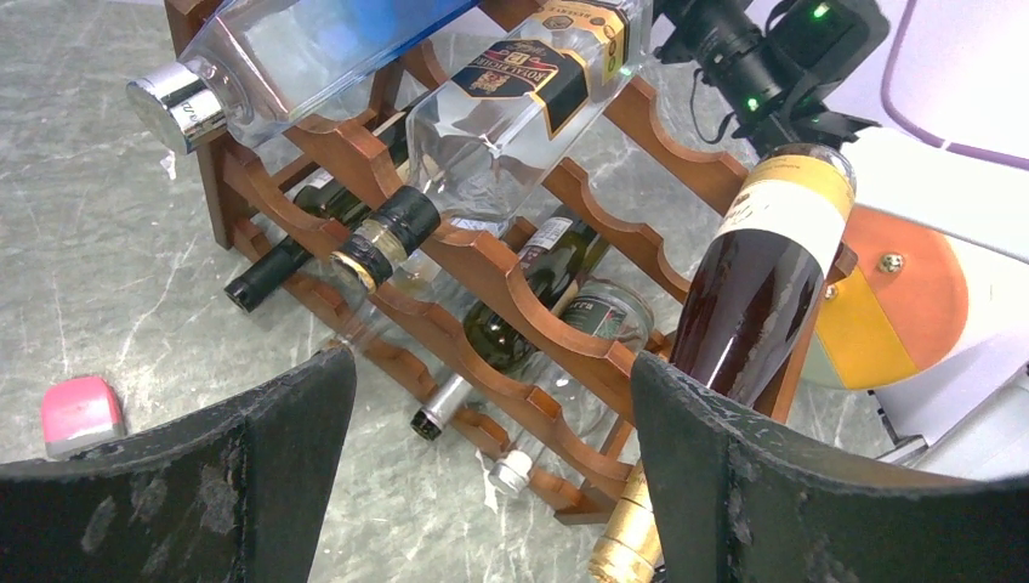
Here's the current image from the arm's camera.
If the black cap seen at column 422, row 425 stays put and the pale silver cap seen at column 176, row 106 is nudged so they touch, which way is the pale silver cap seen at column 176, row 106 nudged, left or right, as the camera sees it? Right.
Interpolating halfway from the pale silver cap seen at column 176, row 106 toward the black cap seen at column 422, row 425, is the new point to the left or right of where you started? Right.
